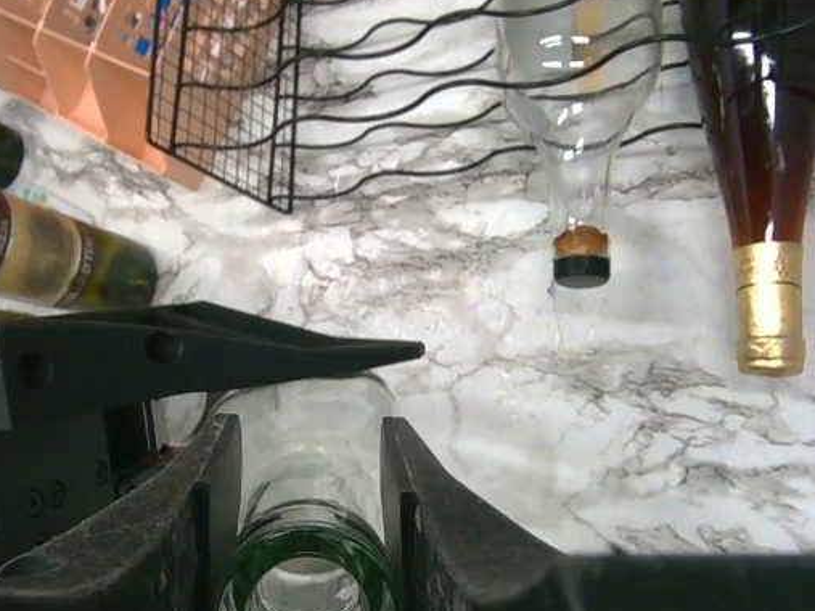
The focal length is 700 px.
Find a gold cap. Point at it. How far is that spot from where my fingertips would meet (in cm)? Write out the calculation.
Where the fingertips would meet: pixel (318, 430), depth ≈ 14.9 cm
Gold cap: pixel (772, 349), depth ≈ 32.6 cm
Forward = object depth − fingertip depth = 32.6 − 14.9 = 17.7 cm
Right of the fingertips ≈ 20.8 cm
Down from the fingertips ≈ -1.5 cm
Straight-line distance = √(forward² + right² + down²) = √(17.7² + 20.8² + (-1.5)²) = 27.4 cm
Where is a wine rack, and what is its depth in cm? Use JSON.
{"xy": [280, 95], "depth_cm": 55.6}
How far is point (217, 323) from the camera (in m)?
0.221
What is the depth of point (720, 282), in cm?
38.8
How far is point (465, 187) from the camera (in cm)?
47.1
